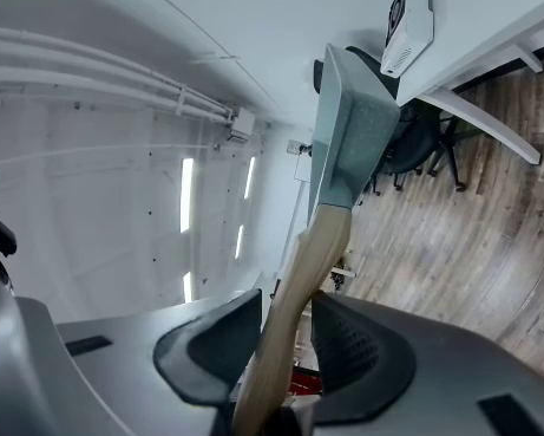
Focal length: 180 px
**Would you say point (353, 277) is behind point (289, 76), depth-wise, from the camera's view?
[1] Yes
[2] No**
1

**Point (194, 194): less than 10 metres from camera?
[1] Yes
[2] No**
1

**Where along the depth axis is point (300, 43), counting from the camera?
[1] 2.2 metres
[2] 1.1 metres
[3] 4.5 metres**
2

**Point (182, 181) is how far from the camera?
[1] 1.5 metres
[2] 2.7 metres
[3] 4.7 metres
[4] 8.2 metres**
2

